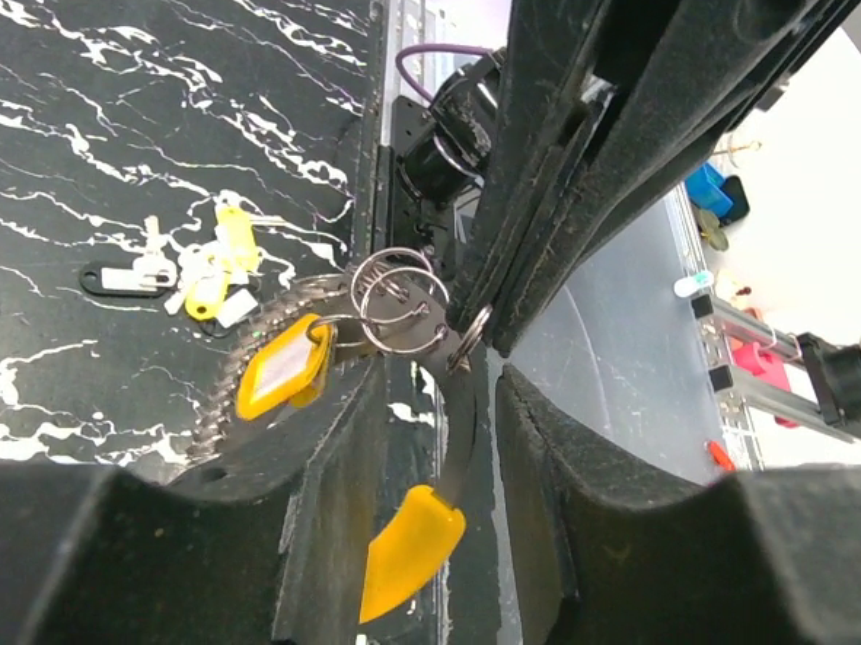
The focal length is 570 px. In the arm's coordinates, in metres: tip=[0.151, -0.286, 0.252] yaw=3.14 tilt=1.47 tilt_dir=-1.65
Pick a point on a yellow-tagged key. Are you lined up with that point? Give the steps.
Yellow-tagged key: pixel (233, 219)
Spot straight below the gripper: (176, 522)
Error right in the picture: about -0.013 m (measured parallel to the ground, though from here the point appears right of the landing spot)
Error up in the picture: about 0.202 m
Picture right, in the arm's axes = (cos(yaw), sin(yaw)) = (cos(3.14), sin(3.14)) = (-1.000, 0.002)
Picture up, in the arm's axes = (-sin(yaw), cos(yaw)) = (-0.002, -1.000)
Move = error right * picture right + error up * picture up = -0.013 * (-1.000, 0.002) + 0.202 * (-0.002, -1.000) = (0.013, -0.202) m
Target = tip + move = (0.151, -0.286) + (0.013, -0.202) = (0.164, -0.488) m
Distance to move = sqrt(0.013^2 + (-0.202)^2) = 0.202 m
Lined up (within 0.02 m)? 0.202 >= 0.02, so no
